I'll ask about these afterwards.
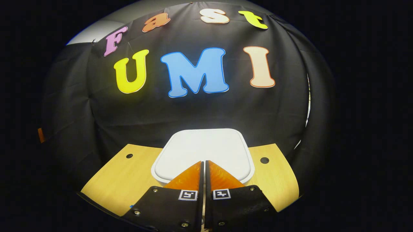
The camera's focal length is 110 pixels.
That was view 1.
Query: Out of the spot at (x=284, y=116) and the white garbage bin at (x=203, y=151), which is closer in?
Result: the white garbage bin at (x=203, y=151)
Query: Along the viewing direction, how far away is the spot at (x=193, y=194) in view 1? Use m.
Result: approx. 0.065 metres
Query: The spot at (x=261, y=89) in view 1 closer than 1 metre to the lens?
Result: yes
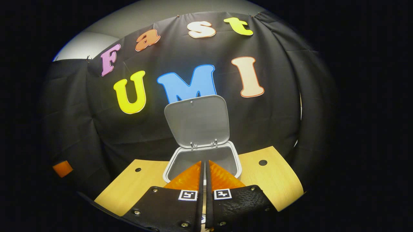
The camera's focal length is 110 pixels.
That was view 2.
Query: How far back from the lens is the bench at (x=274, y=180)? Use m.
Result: approx. 0.339 metres
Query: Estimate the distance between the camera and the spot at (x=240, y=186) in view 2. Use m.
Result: approx. 0.075 metres
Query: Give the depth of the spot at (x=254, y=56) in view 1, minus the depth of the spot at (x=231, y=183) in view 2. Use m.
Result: 0.372 metres
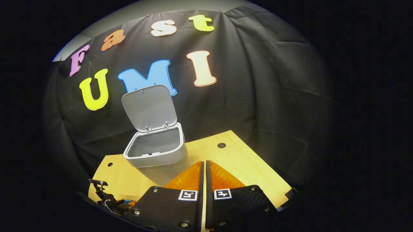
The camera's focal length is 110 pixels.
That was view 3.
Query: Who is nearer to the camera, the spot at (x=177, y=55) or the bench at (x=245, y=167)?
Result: the bench at (x=245, y=167)
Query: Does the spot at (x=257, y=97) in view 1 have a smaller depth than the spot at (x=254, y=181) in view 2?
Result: no
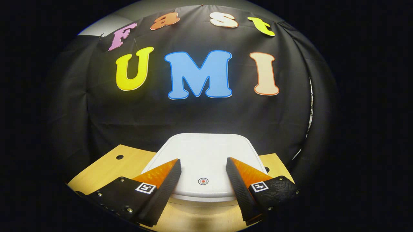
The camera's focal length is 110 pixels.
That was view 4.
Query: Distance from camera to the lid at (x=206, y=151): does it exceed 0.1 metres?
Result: yes
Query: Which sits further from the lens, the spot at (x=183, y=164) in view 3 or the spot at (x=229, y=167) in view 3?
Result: the spot at (x=229, y=167) in view 3
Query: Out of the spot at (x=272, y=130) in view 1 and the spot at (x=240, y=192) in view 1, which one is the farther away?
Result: the spot at (x=272, y=130) in view 1
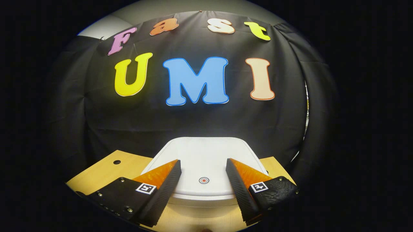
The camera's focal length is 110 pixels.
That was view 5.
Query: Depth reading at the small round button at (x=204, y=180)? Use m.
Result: approx. 0.116 metres
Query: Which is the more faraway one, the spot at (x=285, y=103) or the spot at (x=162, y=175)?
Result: the spot at (x=285, y=103)
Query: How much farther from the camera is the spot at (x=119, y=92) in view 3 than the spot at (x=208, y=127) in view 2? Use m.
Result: 0.157 metres
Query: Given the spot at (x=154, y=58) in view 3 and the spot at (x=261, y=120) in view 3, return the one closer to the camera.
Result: the spot at (x=154, y=58) in view 3
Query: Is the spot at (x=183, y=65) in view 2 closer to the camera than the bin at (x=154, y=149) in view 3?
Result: no
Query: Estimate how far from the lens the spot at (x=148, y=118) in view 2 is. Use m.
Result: approx. 0.609 metres
